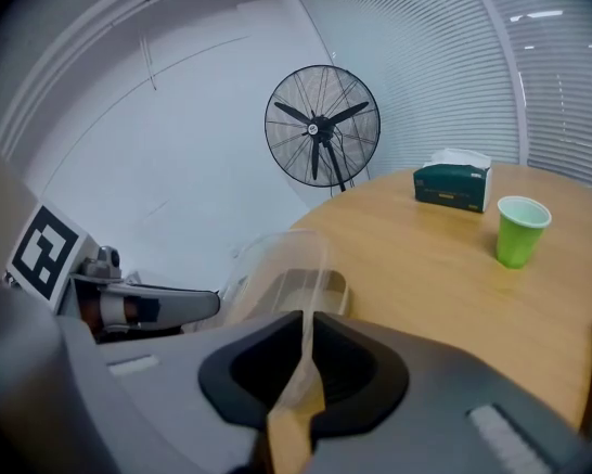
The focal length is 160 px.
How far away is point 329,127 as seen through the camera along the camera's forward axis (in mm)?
877

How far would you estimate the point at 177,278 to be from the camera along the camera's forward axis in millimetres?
1441

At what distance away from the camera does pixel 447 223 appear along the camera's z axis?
0.750 feet

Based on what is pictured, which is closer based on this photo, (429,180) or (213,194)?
(429,180)

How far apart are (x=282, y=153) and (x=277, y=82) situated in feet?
2.15

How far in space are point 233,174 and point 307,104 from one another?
30.23 inches

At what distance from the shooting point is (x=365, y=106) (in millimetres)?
703

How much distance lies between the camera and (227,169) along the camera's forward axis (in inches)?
48.41

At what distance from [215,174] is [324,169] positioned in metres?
0.87

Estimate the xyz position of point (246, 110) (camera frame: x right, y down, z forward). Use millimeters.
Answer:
(-403, -992, 1079)

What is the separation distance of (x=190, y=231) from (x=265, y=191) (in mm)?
752

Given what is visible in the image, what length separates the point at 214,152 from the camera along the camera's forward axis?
3.780ft

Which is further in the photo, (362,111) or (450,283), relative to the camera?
(362,111)

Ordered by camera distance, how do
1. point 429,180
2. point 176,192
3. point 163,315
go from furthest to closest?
point 176,192
point 429,180
point 163,315

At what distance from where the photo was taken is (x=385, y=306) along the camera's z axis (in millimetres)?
176

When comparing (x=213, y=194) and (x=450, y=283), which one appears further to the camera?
(x=213, y=194)

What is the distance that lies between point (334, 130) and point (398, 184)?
725 millimetres

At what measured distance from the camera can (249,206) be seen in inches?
54.84

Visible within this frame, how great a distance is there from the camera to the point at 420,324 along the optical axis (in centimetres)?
13.7

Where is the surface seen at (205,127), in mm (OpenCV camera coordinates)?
(-720, -845, 1060)

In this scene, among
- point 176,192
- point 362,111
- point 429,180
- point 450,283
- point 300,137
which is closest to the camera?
point 450,283

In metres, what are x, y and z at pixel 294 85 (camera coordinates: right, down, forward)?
(-0.026, -0.915, 0.777)

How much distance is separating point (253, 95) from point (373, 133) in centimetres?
98.6
